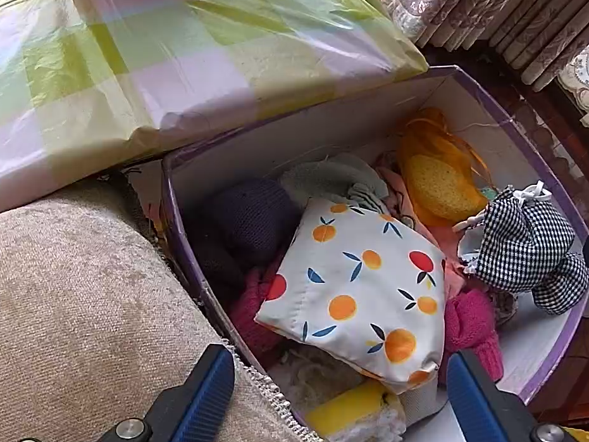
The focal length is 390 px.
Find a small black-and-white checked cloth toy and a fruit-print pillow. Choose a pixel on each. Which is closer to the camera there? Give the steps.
Small black-and-white checked cloth toy: pixel (526, 252), depth ≈ 28.4 cm
Fruit-print pillow: pixel (357, 289), depth ≈ 22.7 cm
Compare the depths: 22.7 < 28.4
Closer to the camera: fruit-print pillow
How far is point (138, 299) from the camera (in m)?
0.113
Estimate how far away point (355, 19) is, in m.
0.259
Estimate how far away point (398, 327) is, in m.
0.216
